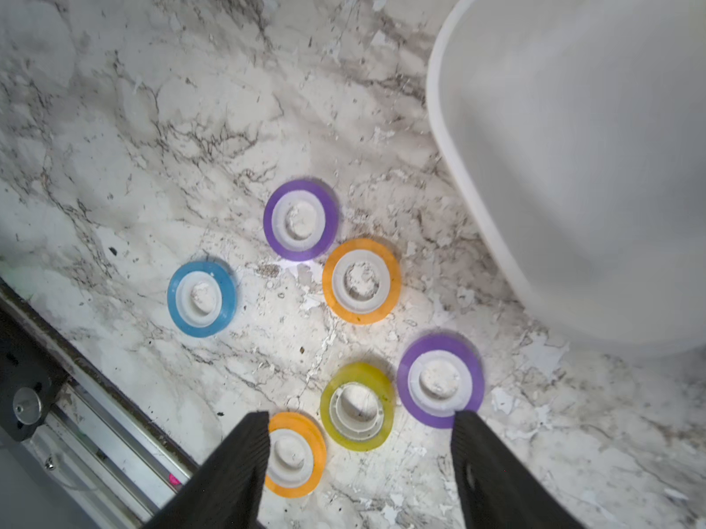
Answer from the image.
### Is the camera more than 520 mm away from the marble table seen at (x=110, y=137)? Return JSON.
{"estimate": false}

### Measure the straight-line distance from the white storage box seen at (x=444, y=137) to the spot at pixel (x=701, y=343). Give it in millimeters. Return JSON.
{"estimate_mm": 123}

### Need the camera-distance difference: the yellow-green roll seen at (x=357, y=407) minus the white storage box seen at (x=444, y=137). Give it in millimeters. Return JSON.
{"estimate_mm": 80}

### Can you tell me which is farther away, the spot at pixel (x=392, y=154) or the spot at pixel (x=701, y=343)? Return JSON.
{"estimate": "spot at pixel (x=392, y=154)"}

### Looking at this photo, what's the depth of the spot at pixel (x=185, y=419)? Give it in millimeters. Return JSON.
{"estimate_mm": 236}

### Could you estimate how far the spot at pixel (x=336, y=463) is from the camera? Give it in millimeters. Return JSON.
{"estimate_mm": 212}

